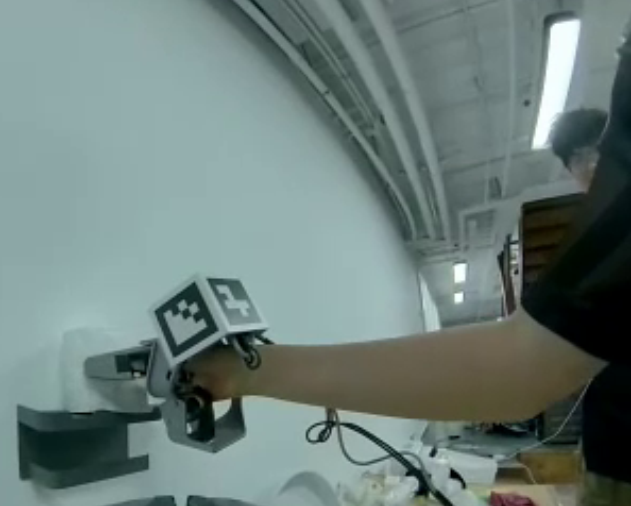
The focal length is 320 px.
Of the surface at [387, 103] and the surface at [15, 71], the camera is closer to the surface at [15, 71].
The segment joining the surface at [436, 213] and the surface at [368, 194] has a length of 4.3 ft.
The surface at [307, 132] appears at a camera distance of 5.1 ft.
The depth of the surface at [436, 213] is 11.4 ft.
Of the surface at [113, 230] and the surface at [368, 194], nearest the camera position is the surface at [113, 230].
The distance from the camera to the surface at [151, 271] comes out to 1.6 ft.
